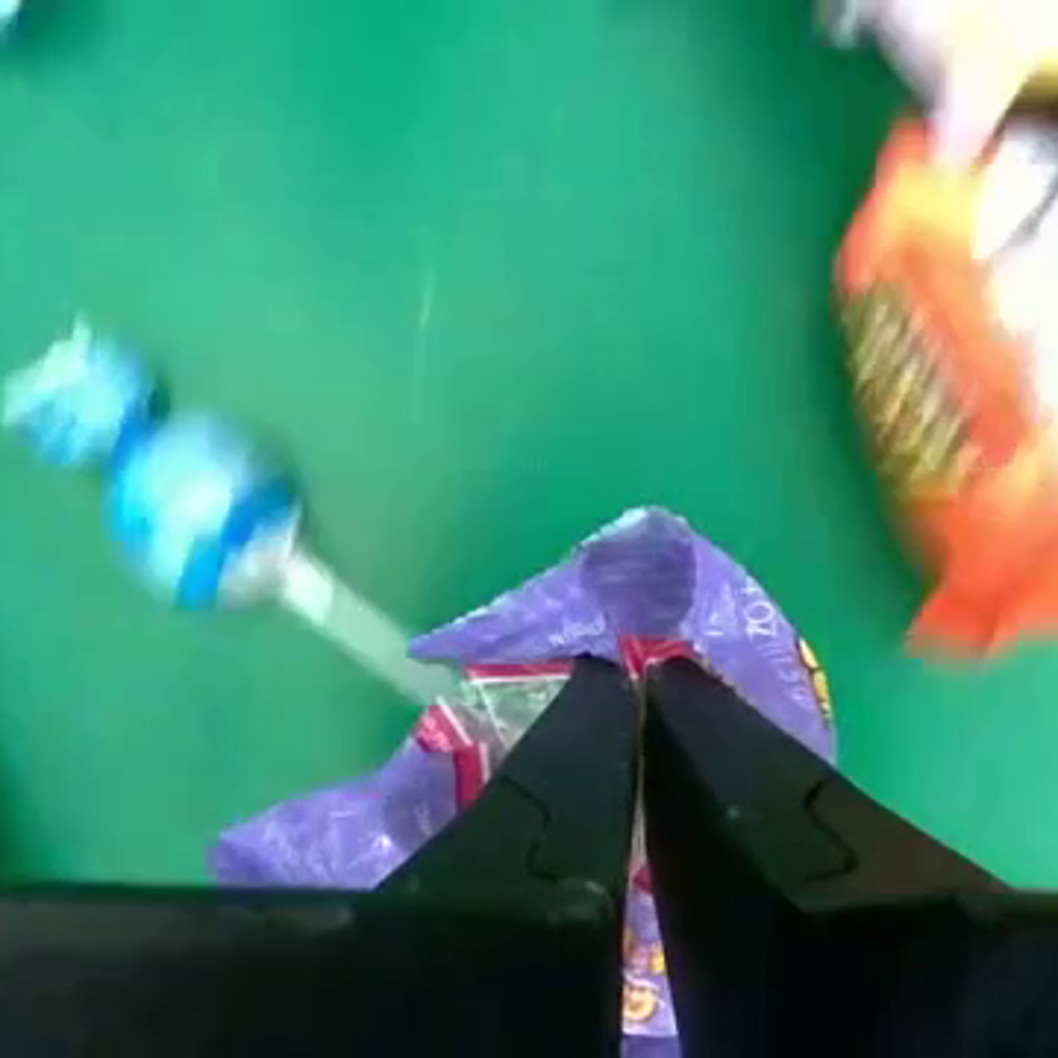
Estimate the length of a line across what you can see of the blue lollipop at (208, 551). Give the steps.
Actual size ≈ 2.4 cm
Edges: (163, 593), (290, 479)
Apparent size = √((290 - 163)² + (593 - 479)²) = 171 px
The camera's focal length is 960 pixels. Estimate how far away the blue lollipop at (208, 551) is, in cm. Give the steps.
Depth = focal length · actual size / apparent size = 960 · 2.4 / 171 = 13.5 cm
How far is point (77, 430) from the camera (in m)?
0.131
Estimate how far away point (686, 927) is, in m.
0.079
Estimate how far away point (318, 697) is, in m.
0.142
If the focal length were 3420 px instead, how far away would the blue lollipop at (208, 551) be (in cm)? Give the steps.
Depth = focal length · actual size / apparent size = 3420 · 2.4 / 171 = 48.0 cm
